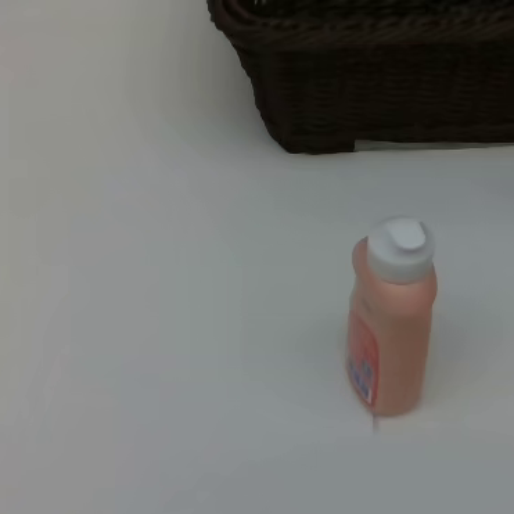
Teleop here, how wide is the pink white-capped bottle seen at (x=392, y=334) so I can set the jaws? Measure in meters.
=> ~0.038m.
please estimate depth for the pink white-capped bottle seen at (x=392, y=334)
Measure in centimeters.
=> ~36.5cm.
